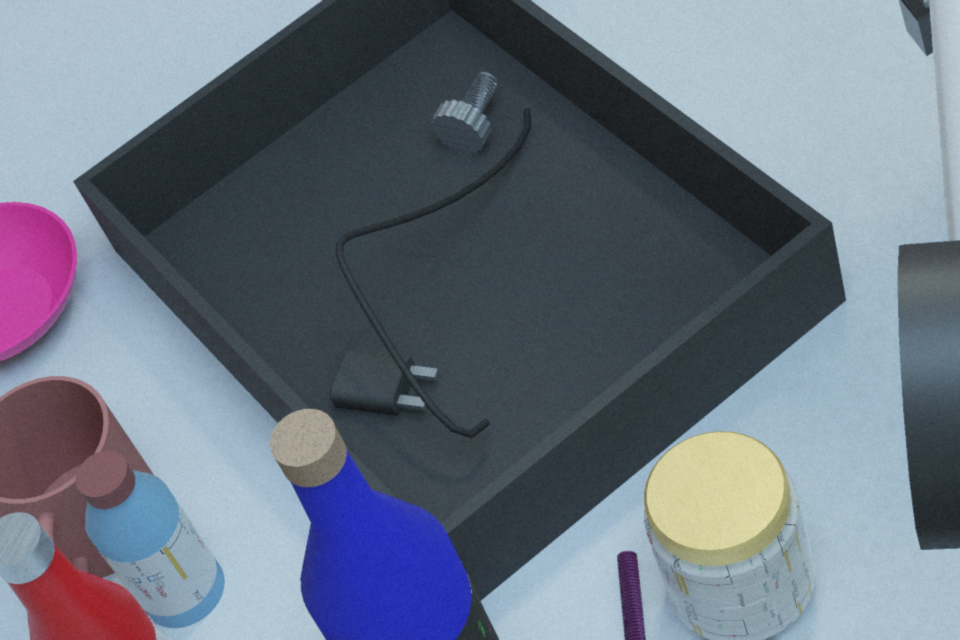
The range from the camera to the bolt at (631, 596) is 1.2 metres.
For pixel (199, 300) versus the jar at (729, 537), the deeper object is pixel (199, 300).
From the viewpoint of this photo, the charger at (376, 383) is 1.3 metres away.
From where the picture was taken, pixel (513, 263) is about 1.3 metres away.
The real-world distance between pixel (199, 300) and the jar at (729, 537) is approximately 0.4 metres.
